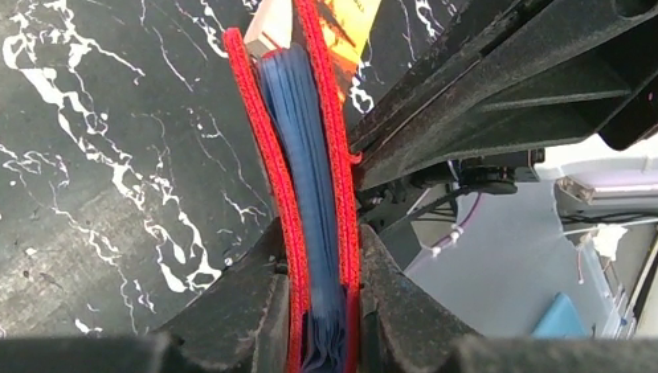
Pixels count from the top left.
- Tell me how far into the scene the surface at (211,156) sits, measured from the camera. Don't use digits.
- four hundred forty-three millimetres
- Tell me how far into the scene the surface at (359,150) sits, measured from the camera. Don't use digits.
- one hundred fifty-three millimetres
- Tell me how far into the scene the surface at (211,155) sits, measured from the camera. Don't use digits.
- four hundred forty-three millimetres
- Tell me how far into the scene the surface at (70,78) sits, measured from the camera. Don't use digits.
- three hundred seventy-four millimetres
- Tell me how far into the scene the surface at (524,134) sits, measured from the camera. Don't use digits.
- one hundred sixty-nine millimetres
